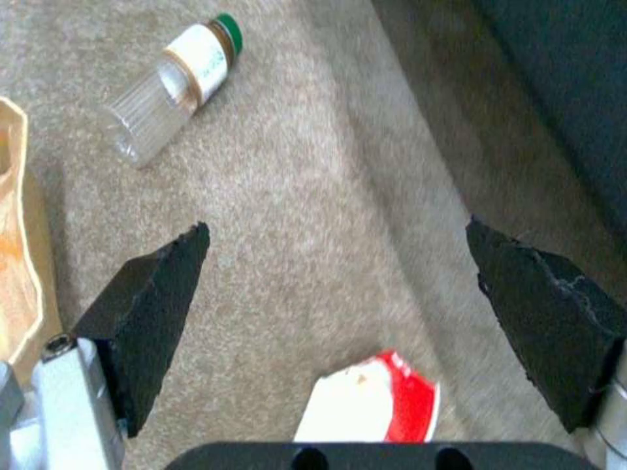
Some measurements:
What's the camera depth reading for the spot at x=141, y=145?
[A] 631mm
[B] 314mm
[B] 314mm
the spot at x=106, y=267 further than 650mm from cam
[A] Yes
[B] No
[B] No
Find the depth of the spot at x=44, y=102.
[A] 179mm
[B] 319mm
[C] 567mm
[B] 319mm
